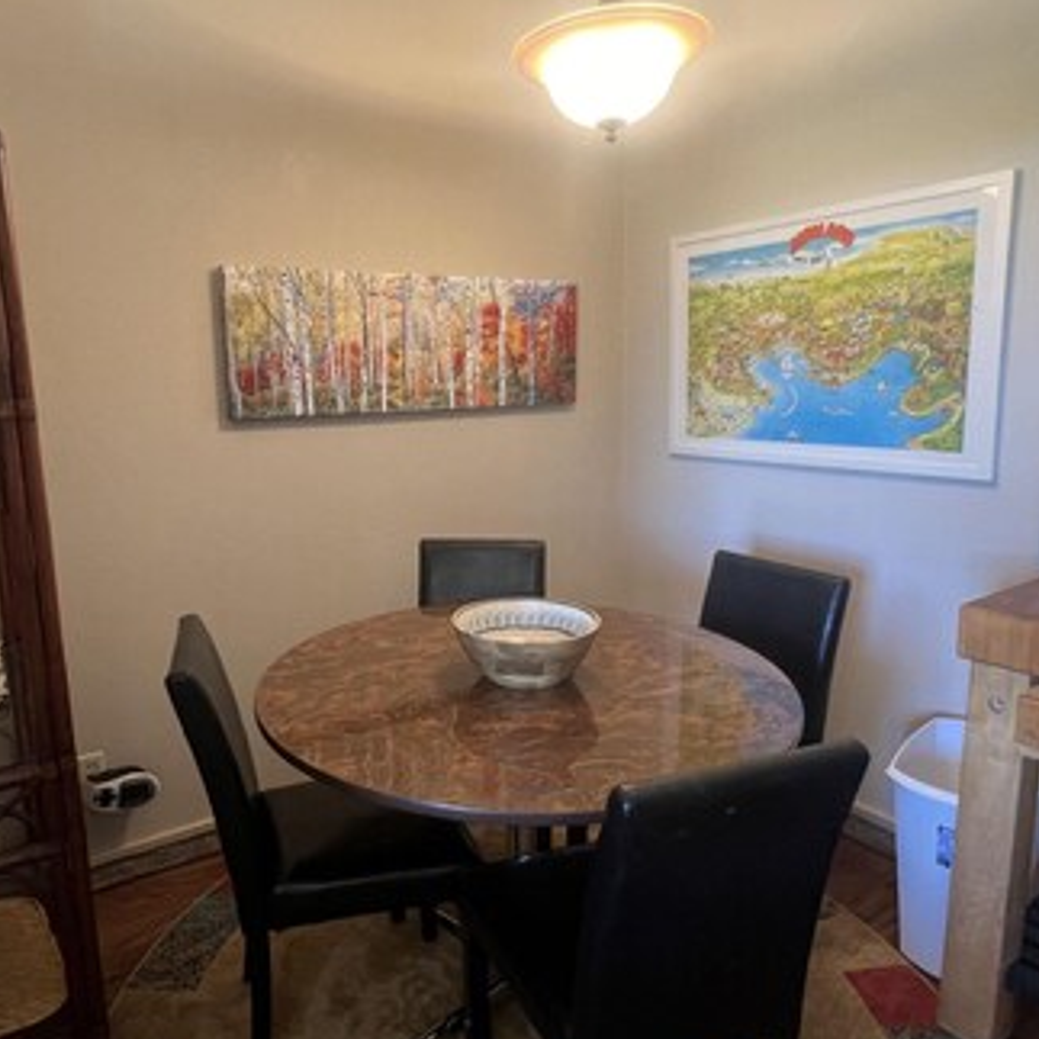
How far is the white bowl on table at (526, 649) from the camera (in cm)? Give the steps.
Endpoints: (450, 623), (601, 624)
True size ≈ 30.5 cm
Size in pixels = √((601 - 450)² + (624 - 623)²) = 151 px
Focal length ≈ 800 px
Distance from the camera = focal length × true size / size in pixels = 800 × 30.5 / 151 = 161.6 cm
